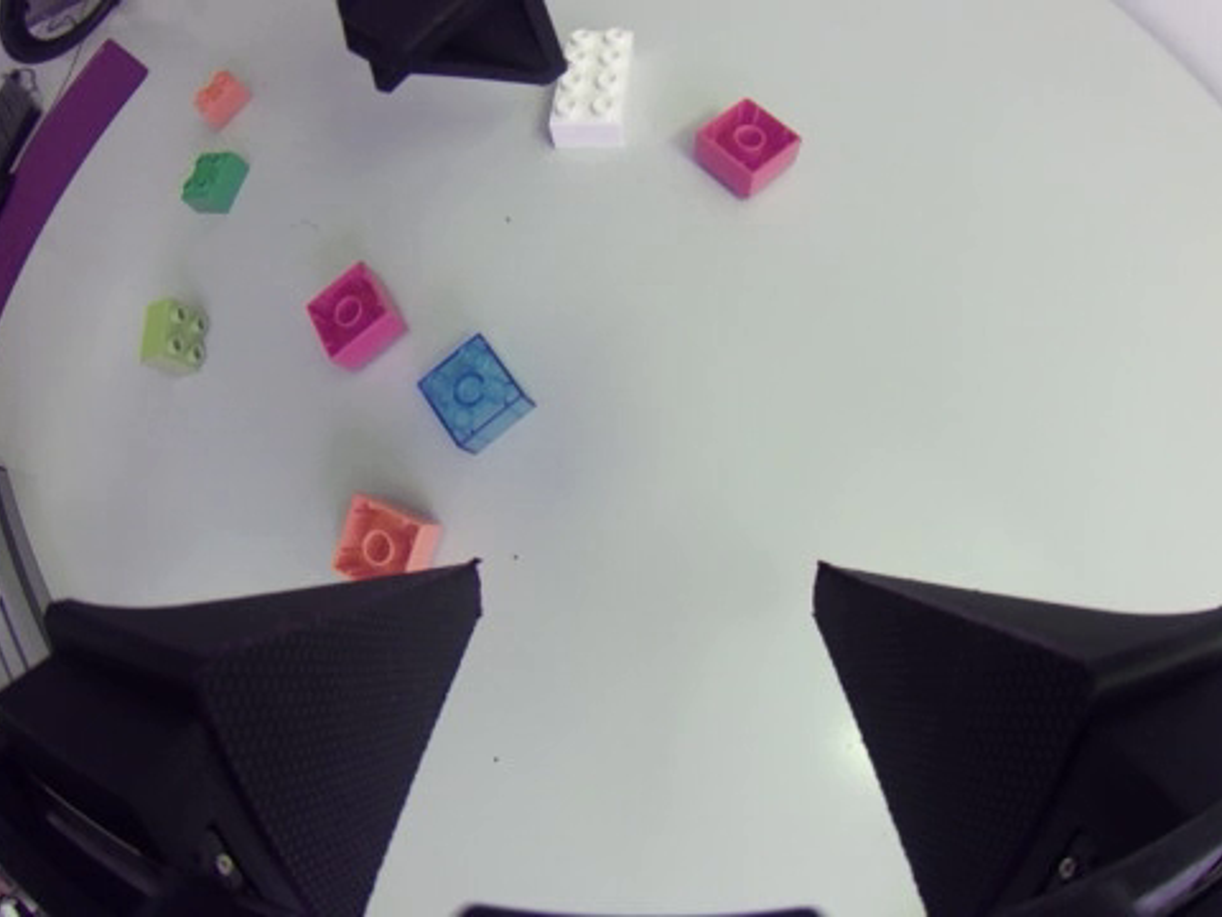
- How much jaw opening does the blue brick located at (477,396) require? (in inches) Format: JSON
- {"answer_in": 1.1}
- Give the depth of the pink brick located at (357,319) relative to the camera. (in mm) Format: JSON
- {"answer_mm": 206}
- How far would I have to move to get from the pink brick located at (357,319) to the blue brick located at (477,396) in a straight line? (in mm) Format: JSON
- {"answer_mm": 63}
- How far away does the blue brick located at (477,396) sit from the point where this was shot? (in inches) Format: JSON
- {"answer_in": 8.0}
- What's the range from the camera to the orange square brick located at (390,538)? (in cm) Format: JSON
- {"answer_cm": 19.1}
